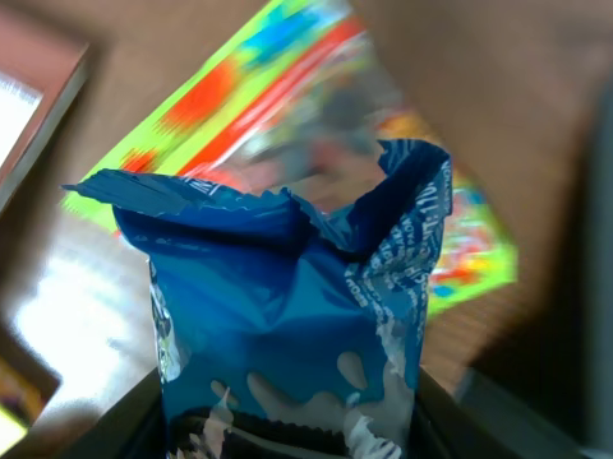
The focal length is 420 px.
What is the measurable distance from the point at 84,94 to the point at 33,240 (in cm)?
7.0

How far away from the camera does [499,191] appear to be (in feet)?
0.76

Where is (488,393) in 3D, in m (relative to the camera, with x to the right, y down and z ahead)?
(0.098, 0.088, 0.227)

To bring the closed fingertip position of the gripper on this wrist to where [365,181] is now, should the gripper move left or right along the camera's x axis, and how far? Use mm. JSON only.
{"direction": "right", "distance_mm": 33}

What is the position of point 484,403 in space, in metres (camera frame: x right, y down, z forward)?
(0.094, 0.093, 0.224)

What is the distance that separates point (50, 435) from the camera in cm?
19.7

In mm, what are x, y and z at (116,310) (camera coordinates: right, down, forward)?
(-92, 39, 195)

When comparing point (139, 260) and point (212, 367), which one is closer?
point (212, 367)

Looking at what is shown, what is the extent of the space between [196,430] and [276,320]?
0.02m

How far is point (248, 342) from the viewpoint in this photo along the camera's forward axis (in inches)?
2.21

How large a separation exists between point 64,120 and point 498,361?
0.861ft

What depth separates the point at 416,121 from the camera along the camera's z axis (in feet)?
0.69

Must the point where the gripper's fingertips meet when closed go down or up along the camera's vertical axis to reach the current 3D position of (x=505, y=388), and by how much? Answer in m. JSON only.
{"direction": "down", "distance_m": 0.061}

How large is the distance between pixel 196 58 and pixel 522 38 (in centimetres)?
16.9

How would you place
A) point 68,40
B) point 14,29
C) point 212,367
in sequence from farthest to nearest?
1. point 68,40
2. point 14,29
3. point 212,367

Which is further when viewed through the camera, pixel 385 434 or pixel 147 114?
pixel 147 114

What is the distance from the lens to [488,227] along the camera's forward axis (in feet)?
0.72

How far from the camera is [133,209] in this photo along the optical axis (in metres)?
0.06

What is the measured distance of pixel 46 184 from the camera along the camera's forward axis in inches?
7.12

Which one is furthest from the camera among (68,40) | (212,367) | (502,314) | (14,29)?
(502,314)

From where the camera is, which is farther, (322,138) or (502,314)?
(502,314)

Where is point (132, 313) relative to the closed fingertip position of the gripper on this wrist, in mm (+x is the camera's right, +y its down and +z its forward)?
(-79, 7, 102)

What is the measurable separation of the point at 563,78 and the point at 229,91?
182 millimetres

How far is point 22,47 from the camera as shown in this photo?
0.496ft

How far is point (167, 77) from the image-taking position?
186 millimetres

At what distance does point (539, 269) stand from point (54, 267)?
0.26 metres

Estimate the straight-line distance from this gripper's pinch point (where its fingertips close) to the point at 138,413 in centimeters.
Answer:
3.8
